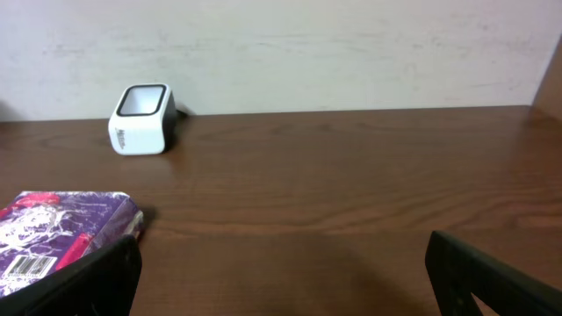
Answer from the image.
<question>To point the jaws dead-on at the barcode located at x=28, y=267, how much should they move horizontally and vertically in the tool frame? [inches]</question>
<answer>left: 7.8, then down: 4.0</answer>
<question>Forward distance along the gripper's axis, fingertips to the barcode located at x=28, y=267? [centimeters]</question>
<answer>9.3</answer>
